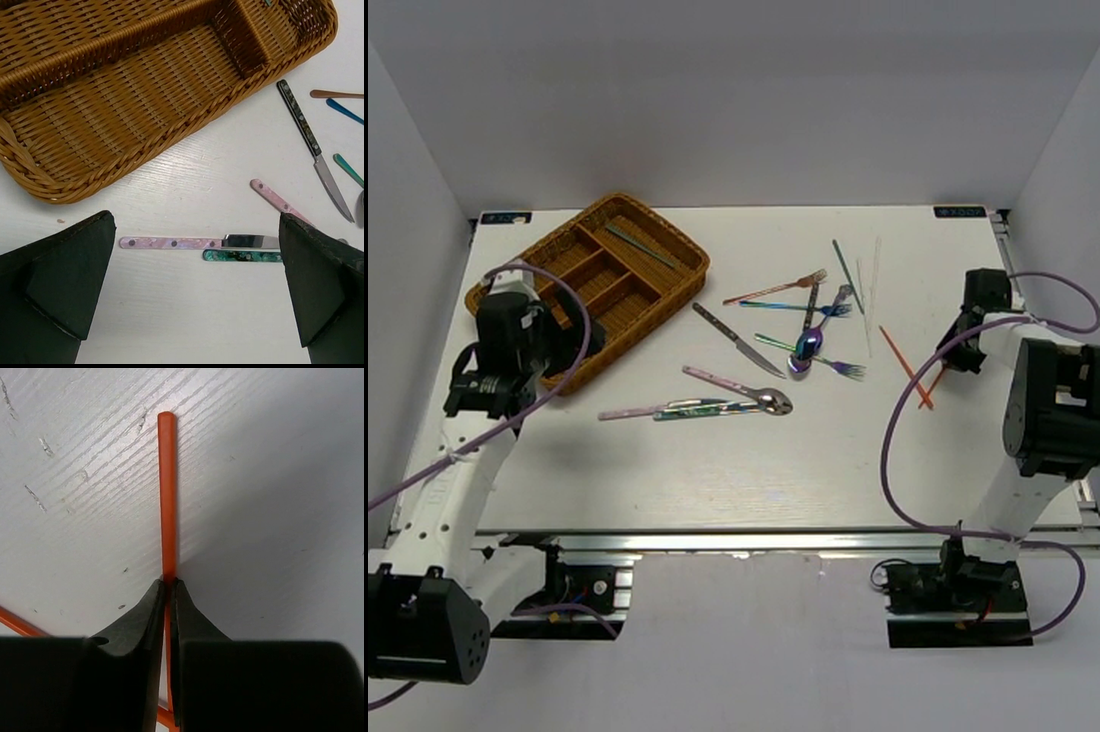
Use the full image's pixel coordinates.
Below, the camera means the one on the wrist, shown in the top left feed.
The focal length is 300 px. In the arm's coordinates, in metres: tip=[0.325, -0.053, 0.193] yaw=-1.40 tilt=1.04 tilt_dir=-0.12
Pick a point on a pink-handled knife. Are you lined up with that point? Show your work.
Pink-handled knife: pixel (174, 242)
Spot straight below the gripper: (126, 214)
Gap right in the picture ≈ 0.052 m
Gap up in the picture ≈ -0.031 m
Picture right, in the arm's axes = (cos(yaw), sin(yaw)) = (cos(-1.40), sin(-1.40)) = (0.170, -0.985)
Picture up, in the arm's axes = (-sin(yaw), cos(yaw)) = (0.985, 0.170)
Move = gap right × picture right + gap up × picture up = 0.052 × (0.170, -0.985) + (-0.031) × (0.985, 0.170) = (-0.022, -0.056) m
New position = tip + move = (0.325, -0.053) + (-0.022, -0.056) = (0.303, -0.109) m
Length of the move = √((-0.022)² + (-0.056)²) = 0.060 m
Lined up (within 0.02 m)? 0.060 ≥ 0.02, so no
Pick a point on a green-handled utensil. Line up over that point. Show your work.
Green-handled utensil: pixel (242, 256)
Spot straight below the gripper: (126, 214)
Gap right in the picture ≈ 0.138 m
Gap up in the picture ≈ -0.051 m
Picture right, in the arm's axes = (cos(yaw), sin(yaw)) = (cos(-1.40), sin(-1.40)) = (0.170, -0.985)
Picture up, in the arm's axes = (-sin(yaw), cos(yaw)) = (0.985, 0.170)
Move = gap right × picture right + gap up × picture up = 0.138 × (0.170, -0.985) + (-0.051) × (0.985, 0.170) = (-0.027, -0.145) m
New position = tip + move = (0.325, -0.053) + (-0.027, -0.145) = (0.298, -0.198) m
Length of the move = √((-0.027)² + (-0.145)²) = 0.147 m
Lined up before the move (within 0.02 m)? 0.147 ≥ 0.02, so no
